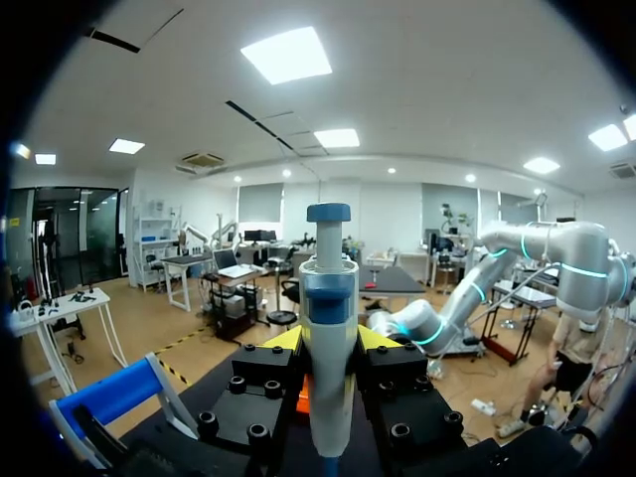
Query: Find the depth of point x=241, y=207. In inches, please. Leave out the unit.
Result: 229.3
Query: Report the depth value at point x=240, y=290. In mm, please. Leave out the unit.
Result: 2903
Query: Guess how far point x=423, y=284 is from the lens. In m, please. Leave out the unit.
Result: 4.706
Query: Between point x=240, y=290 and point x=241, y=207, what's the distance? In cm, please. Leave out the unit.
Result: 368.2
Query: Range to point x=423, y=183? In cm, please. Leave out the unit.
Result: 481.5
